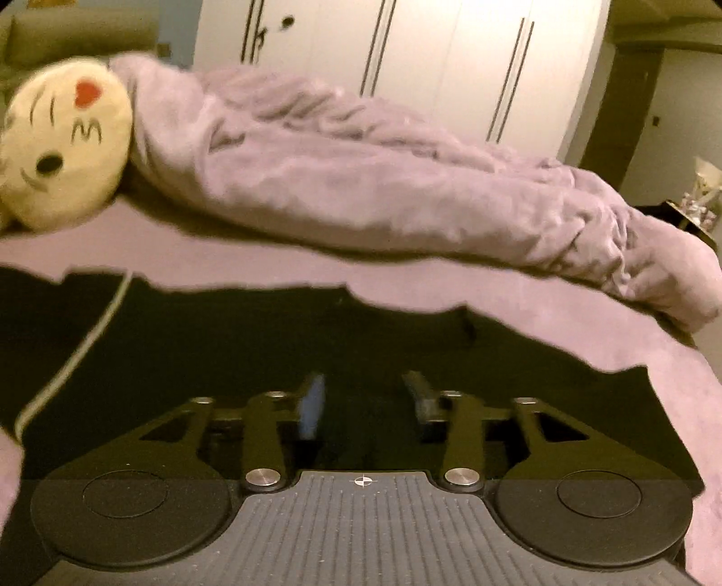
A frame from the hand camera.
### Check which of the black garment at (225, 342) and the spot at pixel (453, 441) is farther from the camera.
black garment at (225, 342)

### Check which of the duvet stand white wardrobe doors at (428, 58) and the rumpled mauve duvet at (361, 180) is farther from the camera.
duvet stand white wardrobe doors

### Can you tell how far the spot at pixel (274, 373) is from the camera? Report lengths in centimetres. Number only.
26.2

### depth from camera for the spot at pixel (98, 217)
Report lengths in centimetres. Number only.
41.4

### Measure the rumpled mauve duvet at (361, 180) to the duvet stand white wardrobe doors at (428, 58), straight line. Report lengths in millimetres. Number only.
1690

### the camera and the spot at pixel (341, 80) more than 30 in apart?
yes

